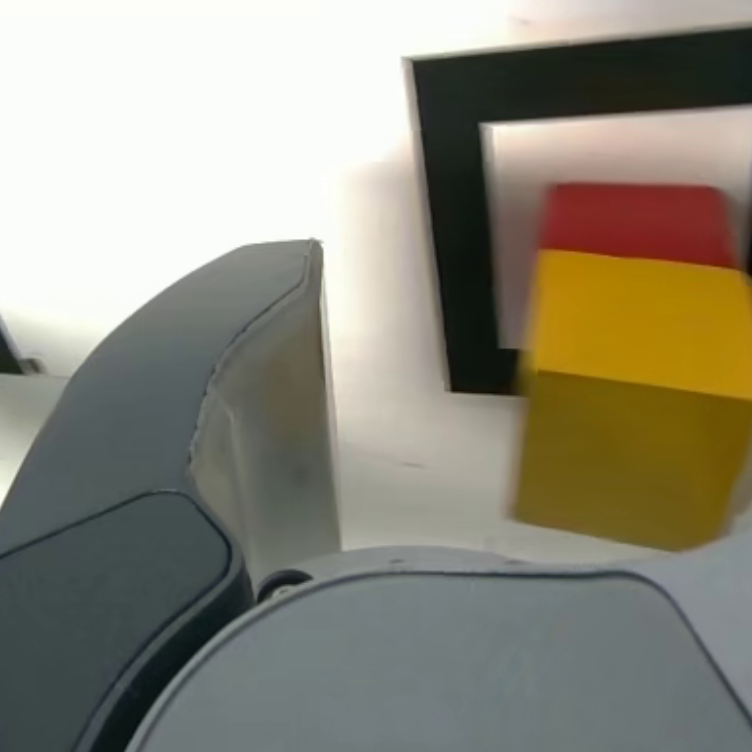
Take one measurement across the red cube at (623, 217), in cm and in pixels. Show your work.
Actual size ≈ 4.1 cm
Endpoints: (541, 209), (731, 228)
Apparent size = sqrt((731 - 541)^2 + (228 - 209)^2) = 191 px
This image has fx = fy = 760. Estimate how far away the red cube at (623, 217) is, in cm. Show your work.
Distance = focal length * actual size / apparent size = 760 * 4.1 / 191 = 16.3 cm
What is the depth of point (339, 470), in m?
0.283
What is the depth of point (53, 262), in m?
0.263
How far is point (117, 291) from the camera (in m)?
0.262
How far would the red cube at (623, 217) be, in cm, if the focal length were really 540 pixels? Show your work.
Distance = focal length * actual size / apparent size = 540 * 4.1 / 191 = 11.6 cm
